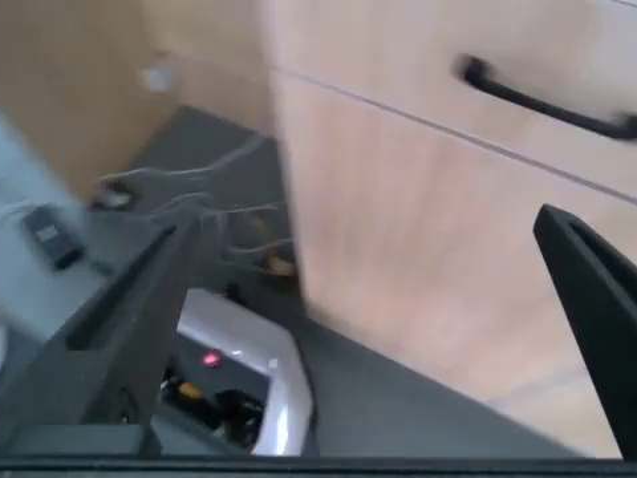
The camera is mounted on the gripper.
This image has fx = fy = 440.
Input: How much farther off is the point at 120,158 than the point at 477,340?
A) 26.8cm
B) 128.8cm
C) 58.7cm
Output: C
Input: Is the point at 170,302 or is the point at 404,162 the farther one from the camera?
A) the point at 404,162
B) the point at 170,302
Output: A
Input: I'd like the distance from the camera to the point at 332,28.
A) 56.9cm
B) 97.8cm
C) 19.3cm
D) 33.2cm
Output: D
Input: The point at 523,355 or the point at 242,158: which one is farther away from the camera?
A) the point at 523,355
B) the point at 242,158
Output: B
